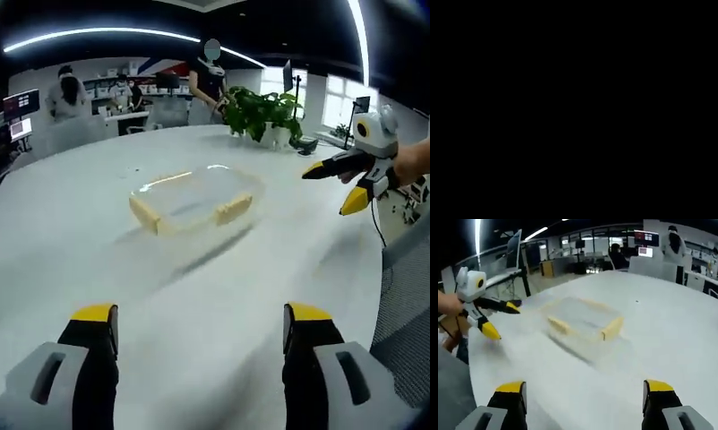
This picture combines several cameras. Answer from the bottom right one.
Given the spot at (537, 260) and the spot at (607, 379), return the one closer to the camera.
Answer: The spot at (607, 379).
Length of the straight line joining the spot at (537, 260) and the spot at (569, 393), in metres?
Answer: Approx. 5.713 m.
what is distance of the spot at (482, 289) to the camera
Answer in metres.
Answer: Approx. 0.238 m.
Does the gap between the lens and the spot at (583, 382) exceed 0.3 m? (yes/no)
Answer: No.
